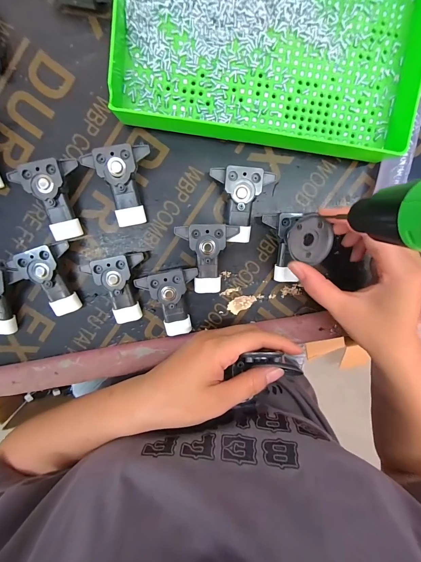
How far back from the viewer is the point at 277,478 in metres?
0.192

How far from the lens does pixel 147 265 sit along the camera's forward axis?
0.877 ft

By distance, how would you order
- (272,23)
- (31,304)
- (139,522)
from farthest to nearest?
(31,304), (272,23), (139,522)

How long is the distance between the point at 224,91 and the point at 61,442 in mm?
352

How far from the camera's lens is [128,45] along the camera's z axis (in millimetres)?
221

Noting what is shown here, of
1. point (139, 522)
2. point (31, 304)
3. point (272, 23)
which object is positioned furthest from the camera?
point (31, 304)

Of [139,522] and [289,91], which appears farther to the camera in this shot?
[289,91]

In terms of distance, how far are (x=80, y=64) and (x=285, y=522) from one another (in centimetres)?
38.3

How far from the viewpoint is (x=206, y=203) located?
260 mm

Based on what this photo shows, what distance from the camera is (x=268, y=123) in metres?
0.238

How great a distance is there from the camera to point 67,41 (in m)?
0.229

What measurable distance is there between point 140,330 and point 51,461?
147mm

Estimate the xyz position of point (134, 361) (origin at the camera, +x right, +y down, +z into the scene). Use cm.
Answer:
(-7.5, 8.0, 26.8)

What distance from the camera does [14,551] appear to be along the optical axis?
177mm

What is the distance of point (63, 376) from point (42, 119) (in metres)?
0.241

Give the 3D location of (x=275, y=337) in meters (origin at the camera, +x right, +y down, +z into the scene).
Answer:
(0.056, 0.049, 0.233)

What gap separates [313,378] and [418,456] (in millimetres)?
733

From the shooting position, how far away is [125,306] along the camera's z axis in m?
0.255

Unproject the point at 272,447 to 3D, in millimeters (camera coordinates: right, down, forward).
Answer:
(48, 129, 210)

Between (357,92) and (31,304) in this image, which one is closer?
(357,92)

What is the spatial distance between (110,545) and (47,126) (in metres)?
0.320

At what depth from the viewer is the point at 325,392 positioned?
933 millimetres

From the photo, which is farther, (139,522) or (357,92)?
(357,92)
